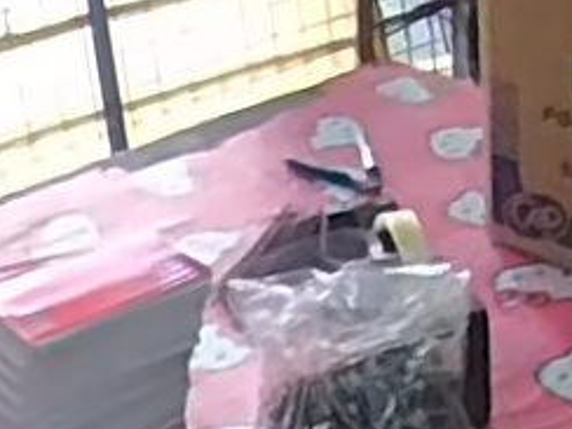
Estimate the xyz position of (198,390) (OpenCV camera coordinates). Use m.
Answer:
(-0.062, 0.126, 1.040)

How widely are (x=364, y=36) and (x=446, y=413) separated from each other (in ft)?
5.667

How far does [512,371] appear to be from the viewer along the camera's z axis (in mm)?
1035

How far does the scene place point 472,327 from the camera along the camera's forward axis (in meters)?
0.925

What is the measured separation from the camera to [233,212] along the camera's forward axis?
1308 mm

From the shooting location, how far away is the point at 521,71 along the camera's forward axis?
1133 mm

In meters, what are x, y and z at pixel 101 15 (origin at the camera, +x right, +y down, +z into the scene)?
(-0.271, -0.295, 2.123)

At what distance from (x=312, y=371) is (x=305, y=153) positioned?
64.4 centimetres

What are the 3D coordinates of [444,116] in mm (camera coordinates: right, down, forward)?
(161, -100, 1440)

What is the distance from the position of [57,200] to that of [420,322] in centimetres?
59.3

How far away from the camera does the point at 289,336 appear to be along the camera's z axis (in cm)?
83.0

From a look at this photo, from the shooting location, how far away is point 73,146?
215.6 centimetres

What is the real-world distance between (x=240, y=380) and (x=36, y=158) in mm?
1177

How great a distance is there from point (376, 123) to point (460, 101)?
0.091 m

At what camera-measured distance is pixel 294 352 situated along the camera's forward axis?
0.830 metres

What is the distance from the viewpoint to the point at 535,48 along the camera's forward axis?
111.5 centimetres

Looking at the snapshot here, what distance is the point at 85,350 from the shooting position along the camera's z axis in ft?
2.930
